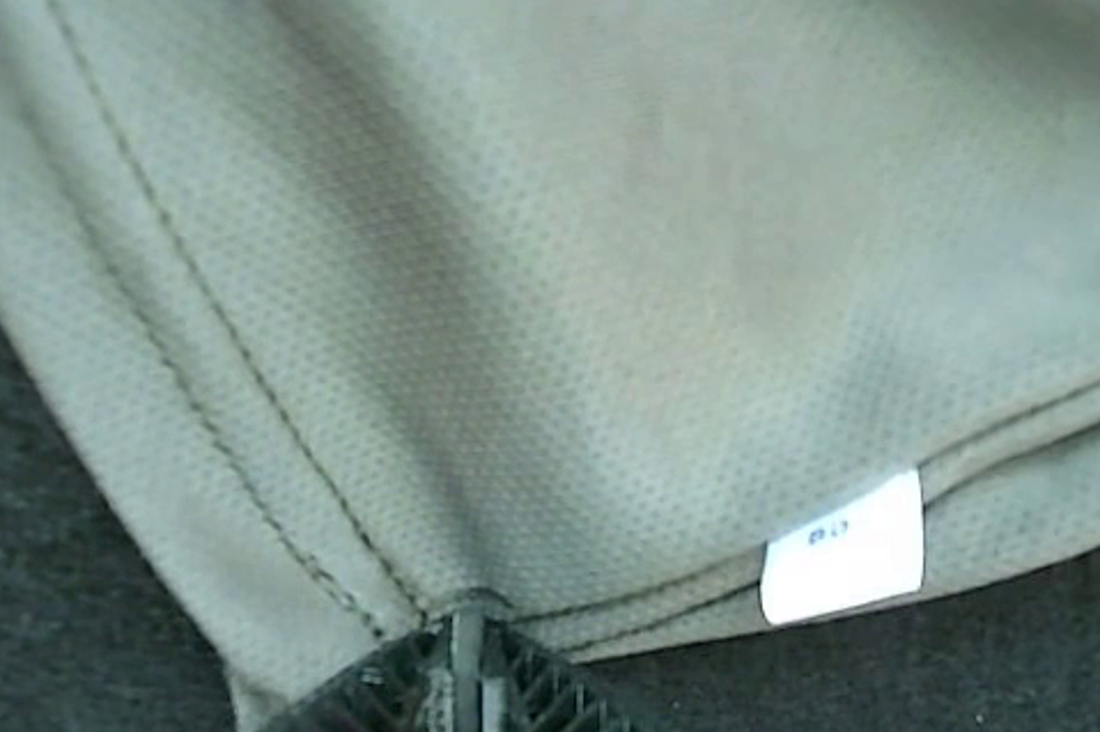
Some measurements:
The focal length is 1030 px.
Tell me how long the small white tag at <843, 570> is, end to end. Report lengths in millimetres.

around 25mm

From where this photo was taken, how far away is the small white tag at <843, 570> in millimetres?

around 155mm

